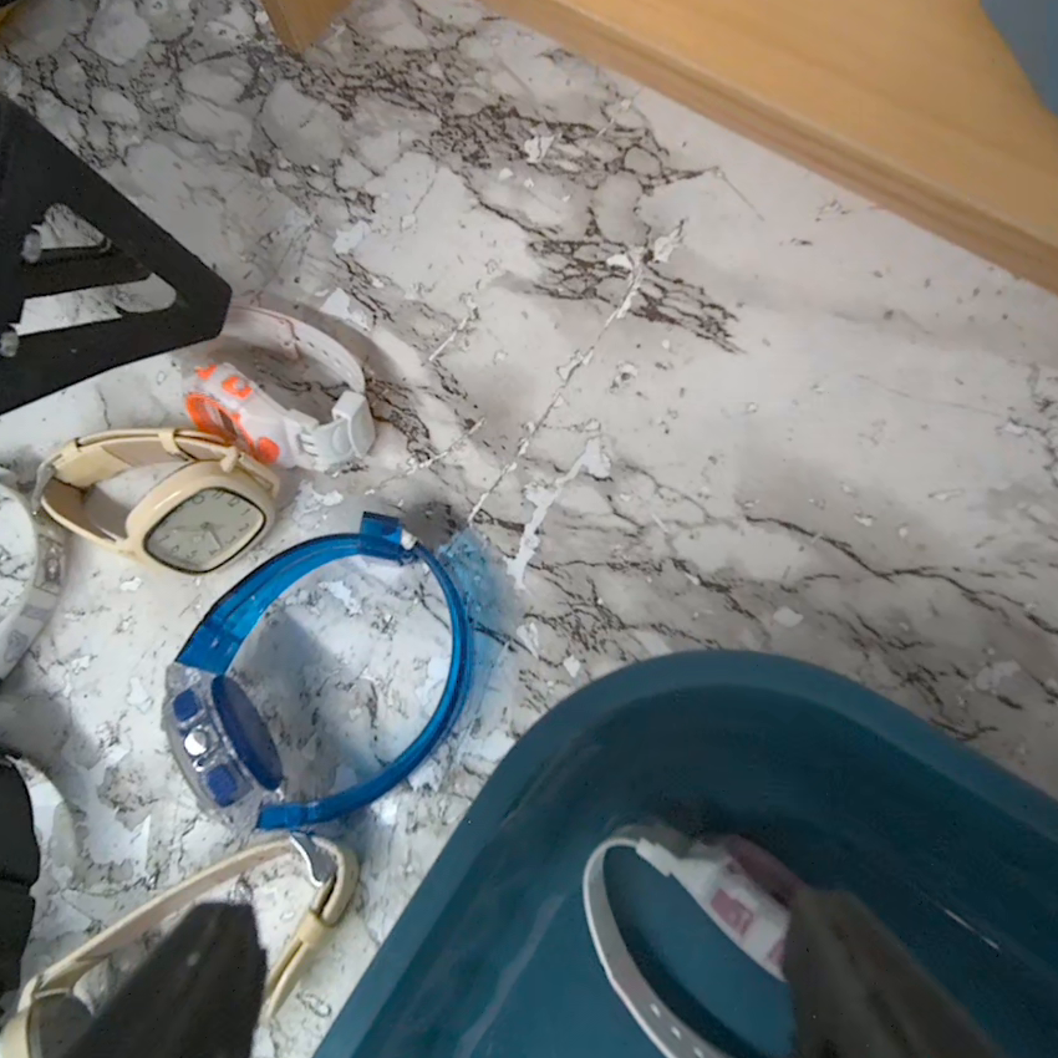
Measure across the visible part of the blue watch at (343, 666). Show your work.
Physical size ~ 8.0 cm
Edges: (184, 772), (458, 590)
Size in pixels = sqrt((458 - 184)**2 + (772 - 590)**2) = 329 px
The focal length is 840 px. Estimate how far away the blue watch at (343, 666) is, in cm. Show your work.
Distance = focal length * physical size / size in pixels = 840 * 8.0 / 329 = 20.4 cm
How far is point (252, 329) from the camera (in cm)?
26.8
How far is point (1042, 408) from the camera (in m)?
0.22
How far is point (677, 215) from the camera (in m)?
0.26
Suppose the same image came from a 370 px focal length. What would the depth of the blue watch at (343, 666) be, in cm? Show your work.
Distance = focal length * physical size / size in pixels = 370 * 8.0 / 329 = 9.0 cm
